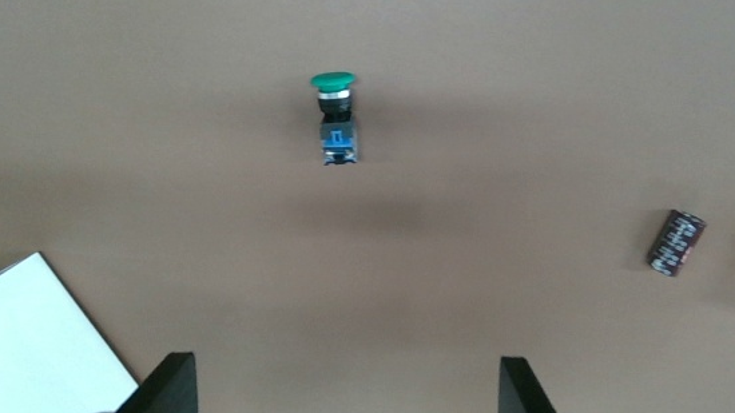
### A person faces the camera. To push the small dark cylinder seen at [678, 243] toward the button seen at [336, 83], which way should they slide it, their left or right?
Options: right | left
right

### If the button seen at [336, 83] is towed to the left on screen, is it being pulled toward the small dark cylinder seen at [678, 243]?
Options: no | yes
no

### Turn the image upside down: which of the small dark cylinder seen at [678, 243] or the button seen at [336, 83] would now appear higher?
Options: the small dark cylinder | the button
the small dark cylinder

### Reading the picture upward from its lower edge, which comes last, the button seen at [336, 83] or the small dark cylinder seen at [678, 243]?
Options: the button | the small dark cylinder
the button

